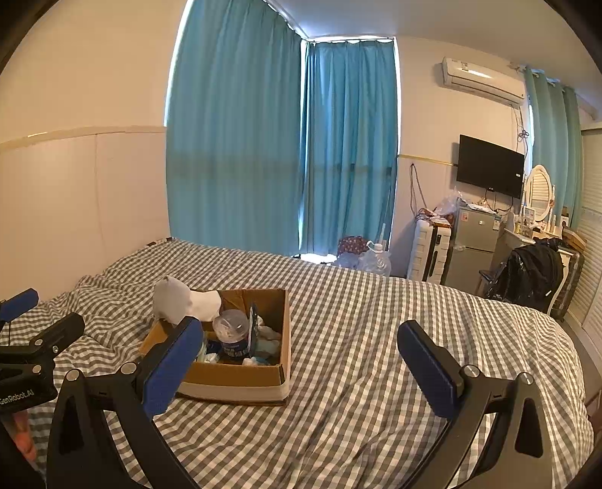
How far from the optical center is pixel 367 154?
2.136 m

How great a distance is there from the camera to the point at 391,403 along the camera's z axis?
0.276 metres

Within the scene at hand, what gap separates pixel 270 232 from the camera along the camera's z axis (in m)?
1.919

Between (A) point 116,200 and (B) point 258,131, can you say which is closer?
(A) point 116,200

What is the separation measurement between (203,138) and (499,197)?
242.0 centimetres

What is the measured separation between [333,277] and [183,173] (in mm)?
889

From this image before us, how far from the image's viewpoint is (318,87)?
2024 millimetres

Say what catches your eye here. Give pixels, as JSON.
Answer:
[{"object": "black bag", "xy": [529, 274]}]

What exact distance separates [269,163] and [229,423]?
1.725 metres

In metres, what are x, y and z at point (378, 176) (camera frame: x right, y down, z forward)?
(0.753, -0.668, 2.136)

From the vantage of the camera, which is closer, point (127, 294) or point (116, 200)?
point (127, 294)

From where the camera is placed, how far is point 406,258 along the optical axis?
2125 mm

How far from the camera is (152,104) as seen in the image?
683mm

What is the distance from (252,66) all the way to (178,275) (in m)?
1.477

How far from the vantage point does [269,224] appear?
74.31 inches

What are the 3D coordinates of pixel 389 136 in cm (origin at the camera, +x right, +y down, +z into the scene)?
(85.4, -105.2, 197.7)

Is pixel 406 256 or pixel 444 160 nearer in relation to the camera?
pixel 444 160

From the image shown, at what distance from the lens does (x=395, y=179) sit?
2.044 m
